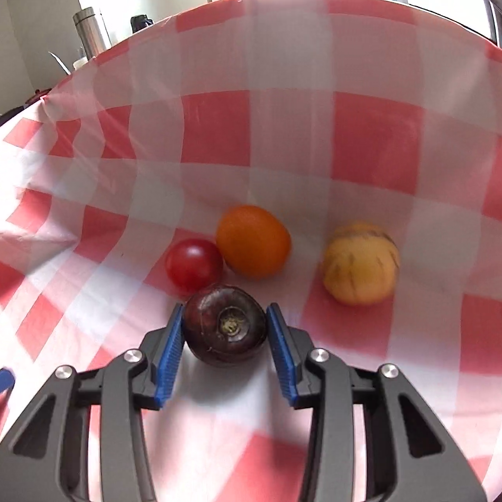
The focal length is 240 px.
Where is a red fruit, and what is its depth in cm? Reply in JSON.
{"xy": [194, 264], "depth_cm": 14.4}
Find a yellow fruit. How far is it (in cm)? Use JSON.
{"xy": [359, 264], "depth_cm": 10.8}
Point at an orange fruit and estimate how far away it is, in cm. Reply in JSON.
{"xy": [253, 241], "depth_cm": 13.6}
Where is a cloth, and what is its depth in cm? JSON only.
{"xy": [365, 150], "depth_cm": 11.7}
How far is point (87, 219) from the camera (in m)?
0.224
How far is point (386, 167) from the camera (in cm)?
11.4
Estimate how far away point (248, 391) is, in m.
0.112
